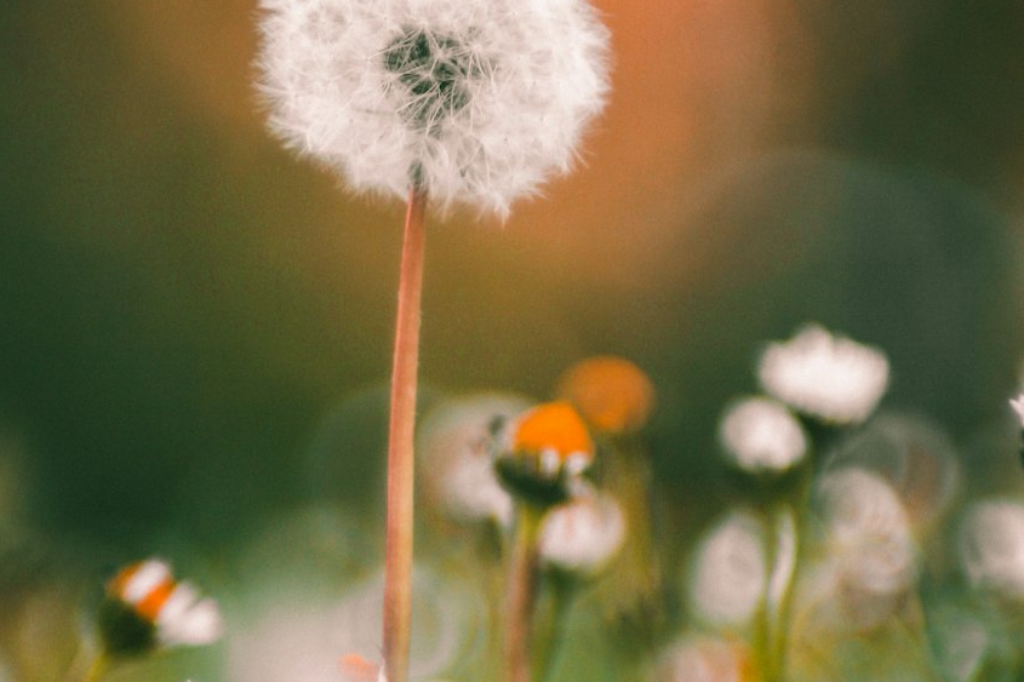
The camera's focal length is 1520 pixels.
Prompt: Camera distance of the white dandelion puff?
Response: 19.0cm

